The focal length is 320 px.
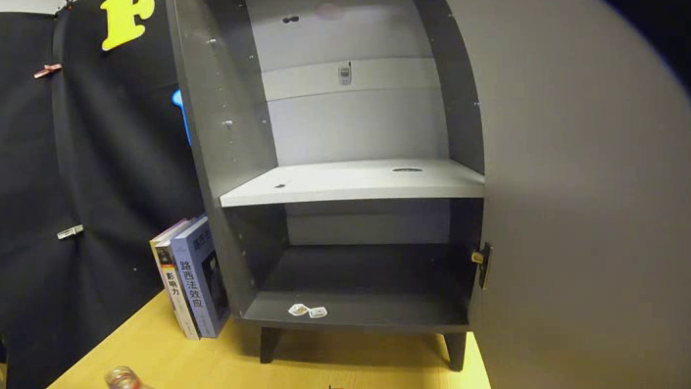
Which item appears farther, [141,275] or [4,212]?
[141,275]

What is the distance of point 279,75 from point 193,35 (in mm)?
241

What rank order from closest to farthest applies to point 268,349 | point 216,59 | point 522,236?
point 522,236
point 216,59
point 268,349

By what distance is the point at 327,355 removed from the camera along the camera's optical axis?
1.610ft

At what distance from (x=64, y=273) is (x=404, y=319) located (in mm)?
1025

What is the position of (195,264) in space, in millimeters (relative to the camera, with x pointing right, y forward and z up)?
(-266, 503, -137)

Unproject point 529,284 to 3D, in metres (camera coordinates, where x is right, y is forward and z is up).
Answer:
(0.172, 0.241, -0.077)

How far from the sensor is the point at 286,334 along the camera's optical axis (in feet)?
1.826

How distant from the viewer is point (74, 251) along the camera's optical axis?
2.461 feet

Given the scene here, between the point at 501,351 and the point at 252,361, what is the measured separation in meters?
0.435

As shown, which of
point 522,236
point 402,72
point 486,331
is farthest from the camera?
point 402,72

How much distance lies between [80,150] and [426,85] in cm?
103.9

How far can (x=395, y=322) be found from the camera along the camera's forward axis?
405 mm

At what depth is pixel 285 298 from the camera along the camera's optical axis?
0.480 meters

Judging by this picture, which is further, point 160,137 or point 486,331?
point 160,137

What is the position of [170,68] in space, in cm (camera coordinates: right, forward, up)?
(-46.4, 75.5, 44.9)

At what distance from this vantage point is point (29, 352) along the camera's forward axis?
464 mm

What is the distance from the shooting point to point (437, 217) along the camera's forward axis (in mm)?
617

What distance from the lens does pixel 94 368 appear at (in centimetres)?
41.0

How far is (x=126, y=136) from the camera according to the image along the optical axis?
30.86 inches

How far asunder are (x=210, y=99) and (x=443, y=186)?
0.324 meters

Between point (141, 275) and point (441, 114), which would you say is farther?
point (141, 275)

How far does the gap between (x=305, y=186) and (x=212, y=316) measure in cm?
37.8
